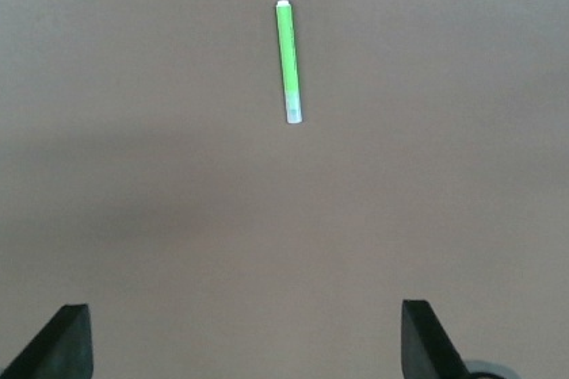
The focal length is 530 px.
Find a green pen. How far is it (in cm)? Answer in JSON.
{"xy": [285, 11], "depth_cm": 55.6}
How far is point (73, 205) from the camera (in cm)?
60.1
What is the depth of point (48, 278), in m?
0.62
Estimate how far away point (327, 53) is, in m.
0.57
